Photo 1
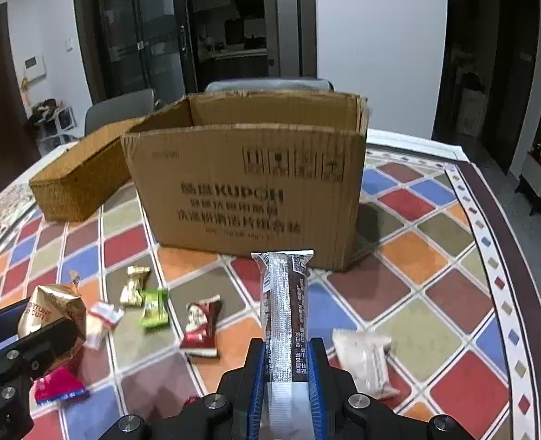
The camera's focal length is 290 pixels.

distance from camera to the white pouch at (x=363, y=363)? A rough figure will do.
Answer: It's about 178 millimetres away.
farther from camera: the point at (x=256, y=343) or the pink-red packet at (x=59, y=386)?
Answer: The pink-red packet at (x=59, y=386) is the farther one.
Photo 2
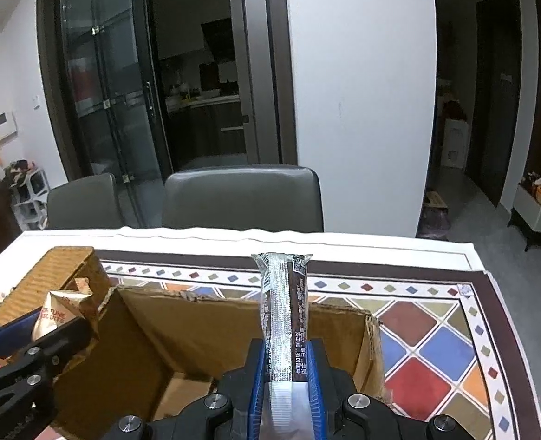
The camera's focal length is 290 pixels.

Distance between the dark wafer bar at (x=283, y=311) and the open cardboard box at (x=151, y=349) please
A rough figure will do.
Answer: I get 236 millimetres.
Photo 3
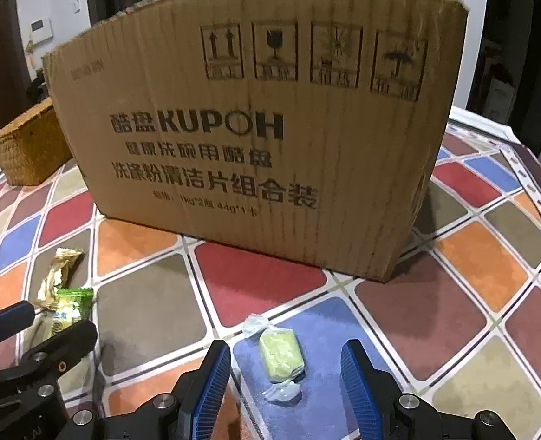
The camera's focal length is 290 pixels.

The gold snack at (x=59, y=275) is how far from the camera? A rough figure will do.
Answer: I'd say 166 millimetres.
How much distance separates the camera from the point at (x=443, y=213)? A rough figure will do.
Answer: Close to 205 millimetres.
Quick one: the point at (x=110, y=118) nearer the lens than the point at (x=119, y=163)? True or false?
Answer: true
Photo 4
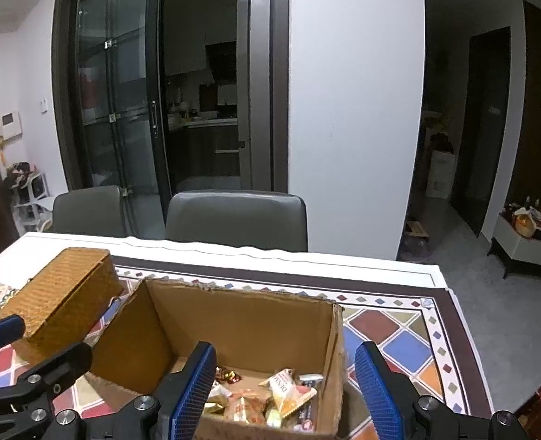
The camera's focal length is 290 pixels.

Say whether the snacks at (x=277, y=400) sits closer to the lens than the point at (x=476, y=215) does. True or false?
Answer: true
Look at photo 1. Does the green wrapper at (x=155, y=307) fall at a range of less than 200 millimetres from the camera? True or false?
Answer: false
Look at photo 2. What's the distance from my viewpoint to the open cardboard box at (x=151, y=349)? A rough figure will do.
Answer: I'd estimate 278 millimetres.
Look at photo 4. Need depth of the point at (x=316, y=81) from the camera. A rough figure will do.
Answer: 1146 millimetres.
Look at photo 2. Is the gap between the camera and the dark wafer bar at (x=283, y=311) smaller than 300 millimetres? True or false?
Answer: true
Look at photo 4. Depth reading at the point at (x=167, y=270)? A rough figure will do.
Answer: The depth is 600 millimetres.
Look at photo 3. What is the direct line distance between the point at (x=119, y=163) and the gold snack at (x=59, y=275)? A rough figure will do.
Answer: roughly 93 millimetres
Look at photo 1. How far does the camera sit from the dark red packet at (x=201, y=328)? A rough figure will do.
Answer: That's 225 millimetres.
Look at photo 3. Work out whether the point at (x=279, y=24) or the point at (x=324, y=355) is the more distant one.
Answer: It's the point at (x=324, y=355).
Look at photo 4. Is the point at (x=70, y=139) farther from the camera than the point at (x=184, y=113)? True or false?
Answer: false
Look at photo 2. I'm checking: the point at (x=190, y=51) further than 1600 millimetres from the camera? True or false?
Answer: true
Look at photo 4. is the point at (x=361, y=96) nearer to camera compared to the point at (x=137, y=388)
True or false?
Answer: false
